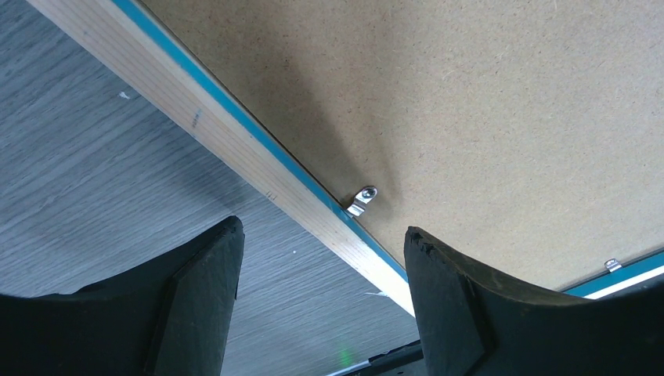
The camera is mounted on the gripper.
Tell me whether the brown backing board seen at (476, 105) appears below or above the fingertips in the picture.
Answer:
Above.
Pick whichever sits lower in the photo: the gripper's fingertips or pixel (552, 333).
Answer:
Pixel (552, 333).
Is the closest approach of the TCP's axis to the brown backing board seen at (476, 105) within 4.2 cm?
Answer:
No.
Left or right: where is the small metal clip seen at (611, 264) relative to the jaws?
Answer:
Right.
